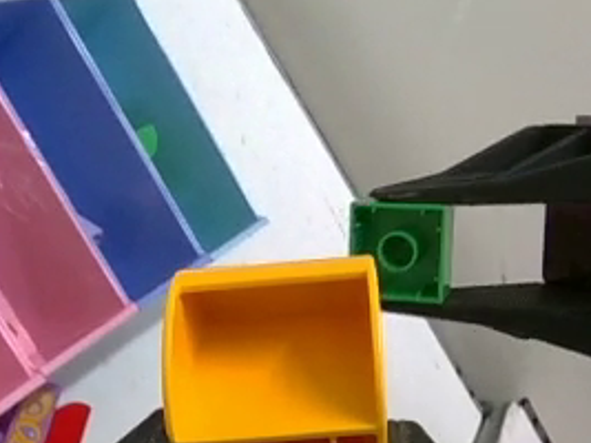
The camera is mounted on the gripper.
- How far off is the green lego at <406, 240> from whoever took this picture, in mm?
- It's 285 millimeters away.
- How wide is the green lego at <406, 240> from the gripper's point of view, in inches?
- roughly 1.3 inches
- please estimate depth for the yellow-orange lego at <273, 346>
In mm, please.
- Close to 144 millimeters.
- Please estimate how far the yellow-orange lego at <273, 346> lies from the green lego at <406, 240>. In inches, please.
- My estimate is 5.9 inches.
